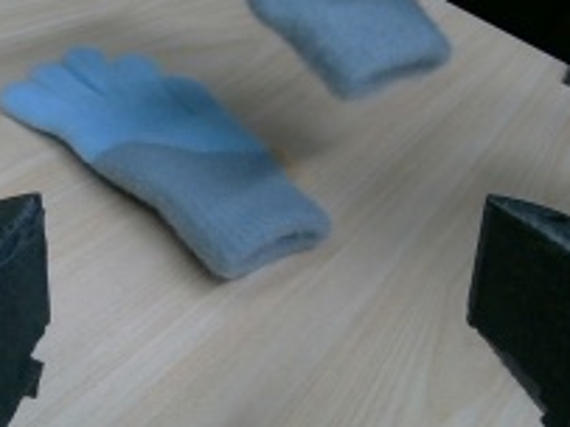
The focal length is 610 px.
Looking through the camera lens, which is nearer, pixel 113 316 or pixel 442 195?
pixel 113 316

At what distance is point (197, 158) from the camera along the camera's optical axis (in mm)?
222

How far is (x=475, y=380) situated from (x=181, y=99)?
6.12 inches

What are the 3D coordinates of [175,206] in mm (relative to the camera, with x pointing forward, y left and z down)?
(198, 36, -2)

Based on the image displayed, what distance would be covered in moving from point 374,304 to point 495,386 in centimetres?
4.6

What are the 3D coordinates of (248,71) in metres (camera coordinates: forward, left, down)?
(0.309, 0.019, -0.072)

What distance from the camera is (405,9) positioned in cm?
21.2

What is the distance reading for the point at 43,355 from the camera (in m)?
0.16

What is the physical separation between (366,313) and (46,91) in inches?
5.88

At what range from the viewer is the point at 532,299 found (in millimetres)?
90

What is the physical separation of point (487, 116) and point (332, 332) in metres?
0.20

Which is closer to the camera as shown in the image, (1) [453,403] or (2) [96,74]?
(1) [453,403]

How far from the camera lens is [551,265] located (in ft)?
0.28

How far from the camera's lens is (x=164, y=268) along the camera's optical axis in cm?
19.9

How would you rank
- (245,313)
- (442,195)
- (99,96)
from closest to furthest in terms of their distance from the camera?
(245,313), (99,96), (442,195)

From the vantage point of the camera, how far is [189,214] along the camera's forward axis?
0.20 meters

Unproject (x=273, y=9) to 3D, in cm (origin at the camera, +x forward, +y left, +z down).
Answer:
(19.0, 0.4, -6.4)

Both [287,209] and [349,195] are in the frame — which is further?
[349,195]

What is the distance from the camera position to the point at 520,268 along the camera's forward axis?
0.302 ft

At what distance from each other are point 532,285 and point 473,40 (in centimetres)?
38.4

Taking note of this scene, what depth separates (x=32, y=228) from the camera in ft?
0.28

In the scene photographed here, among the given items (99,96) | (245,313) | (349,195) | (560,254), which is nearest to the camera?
(560,254)

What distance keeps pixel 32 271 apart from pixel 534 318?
0.07 m
